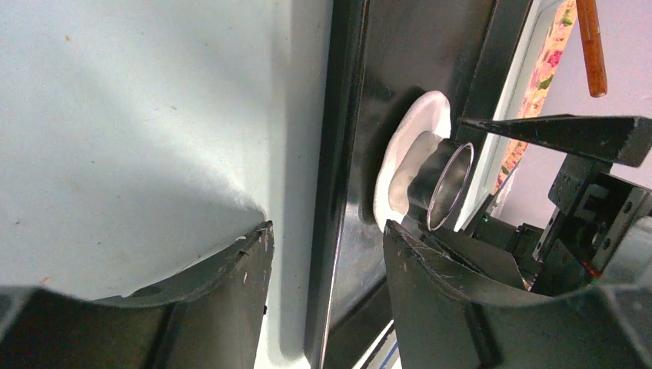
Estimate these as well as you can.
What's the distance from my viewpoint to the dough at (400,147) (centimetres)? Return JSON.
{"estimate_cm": 21.5}

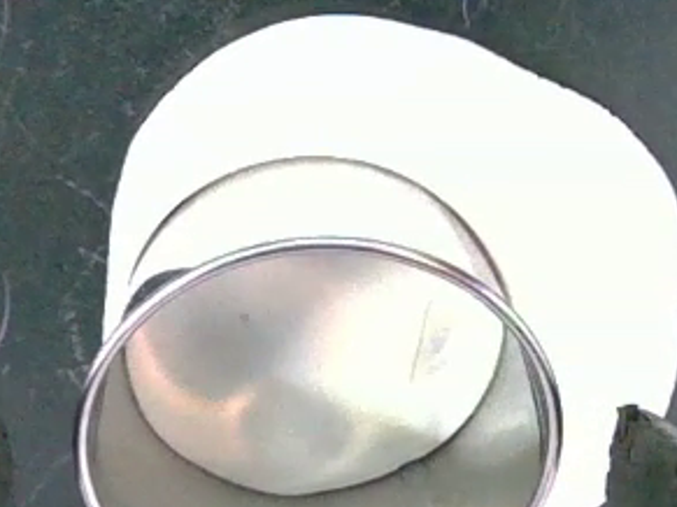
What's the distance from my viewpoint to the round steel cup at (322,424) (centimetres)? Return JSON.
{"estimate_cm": 17.6}

